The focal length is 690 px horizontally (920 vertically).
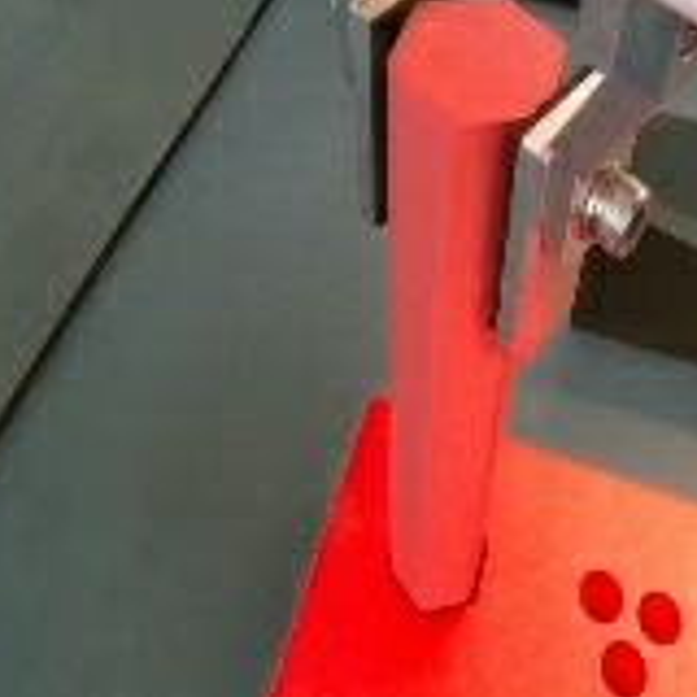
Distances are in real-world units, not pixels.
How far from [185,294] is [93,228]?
59mm

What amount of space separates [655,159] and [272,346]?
0.23 m

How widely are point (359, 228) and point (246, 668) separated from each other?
7.66 inches

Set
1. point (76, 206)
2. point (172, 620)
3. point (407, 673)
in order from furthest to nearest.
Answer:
point (76, 206) → point (172, 620) → point (407, 673)

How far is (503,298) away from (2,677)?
0.809ft

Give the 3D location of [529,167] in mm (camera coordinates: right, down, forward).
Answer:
(30, -22, 111)

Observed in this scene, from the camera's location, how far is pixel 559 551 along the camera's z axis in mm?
233

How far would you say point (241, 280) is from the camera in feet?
1.24

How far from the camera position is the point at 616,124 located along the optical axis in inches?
4.17

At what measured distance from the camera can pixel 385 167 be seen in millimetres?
145

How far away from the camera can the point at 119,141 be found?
40.6 centimetres

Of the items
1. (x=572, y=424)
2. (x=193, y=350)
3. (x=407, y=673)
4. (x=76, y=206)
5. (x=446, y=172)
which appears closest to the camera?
(x=446, y=172)

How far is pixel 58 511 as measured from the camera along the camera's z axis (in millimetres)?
314

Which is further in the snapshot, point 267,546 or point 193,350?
point 193,350

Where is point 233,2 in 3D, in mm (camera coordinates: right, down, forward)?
(-79, -181, 491)

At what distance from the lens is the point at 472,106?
0.378 feet

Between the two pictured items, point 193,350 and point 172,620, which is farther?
point 193,350

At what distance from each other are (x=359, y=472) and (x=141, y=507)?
112 millimetres

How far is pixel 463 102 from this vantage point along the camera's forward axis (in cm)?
11.6

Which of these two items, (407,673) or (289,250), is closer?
(407,673)

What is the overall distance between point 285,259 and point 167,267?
64 millimetres

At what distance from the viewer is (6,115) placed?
14.12 inches

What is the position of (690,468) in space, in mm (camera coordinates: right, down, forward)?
(159, 42, 301)
